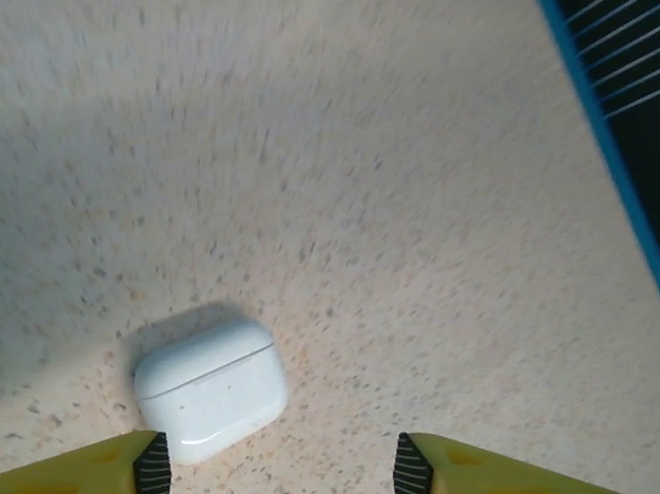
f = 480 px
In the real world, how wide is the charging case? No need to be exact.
about 56 mm

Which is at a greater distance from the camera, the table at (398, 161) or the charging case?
the table

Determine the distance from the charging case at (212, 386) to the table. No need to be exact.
about 191 mm

